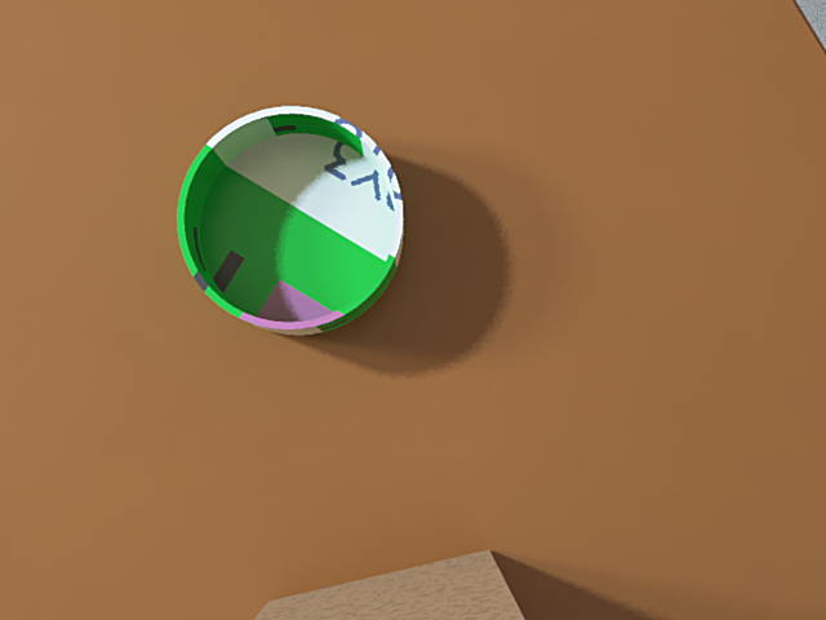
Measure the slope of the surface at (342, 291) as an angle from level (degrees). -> 0
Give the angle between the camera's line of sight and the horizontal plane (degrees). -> 84
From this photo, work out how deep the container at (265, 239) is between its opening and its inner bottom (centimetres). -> 2
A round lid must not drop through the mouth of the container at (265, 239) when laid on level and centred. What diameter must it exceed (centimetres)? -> 5
